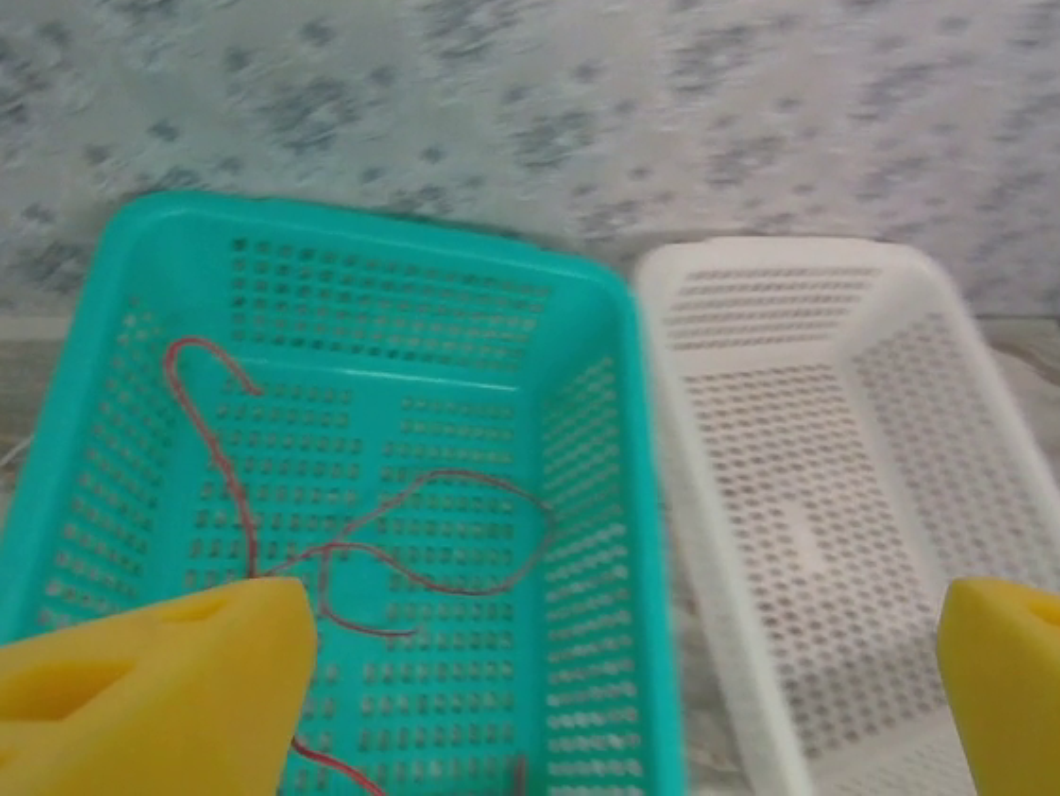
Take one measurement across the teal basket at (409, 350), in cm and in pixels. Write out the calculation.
True span ≈ 26.4 cm
Opposite edges: (326, 752), (423, 226)
Apparent span = √((423 - 326)² + (752 - 226)²) = 535 px
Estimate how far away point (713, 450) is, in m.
0.515
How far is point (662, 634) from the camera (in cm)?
33.6
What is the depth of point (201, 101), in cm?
30.9
